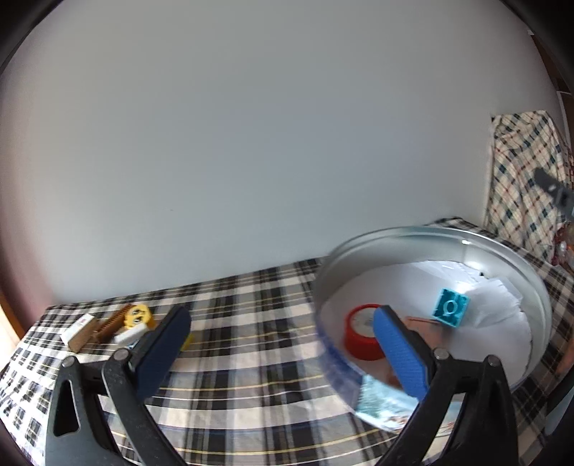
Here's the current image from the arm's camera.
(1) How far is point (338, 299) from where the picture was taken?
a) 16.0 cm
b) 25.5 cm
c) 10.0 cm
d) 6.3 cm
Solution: b
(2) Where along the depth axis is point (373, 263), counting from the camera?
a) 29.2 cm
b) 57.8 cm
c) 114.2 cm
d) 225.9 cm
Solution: a
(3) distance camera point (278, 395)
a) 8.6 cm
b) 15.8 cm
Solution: b
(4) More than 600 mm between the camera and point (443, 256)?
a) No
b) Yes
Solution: a
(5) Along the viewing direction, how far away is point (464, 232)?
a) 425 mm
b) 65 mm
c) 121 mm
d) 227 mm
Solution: d
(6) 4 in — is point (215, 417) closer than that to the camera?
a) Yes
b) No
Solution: b
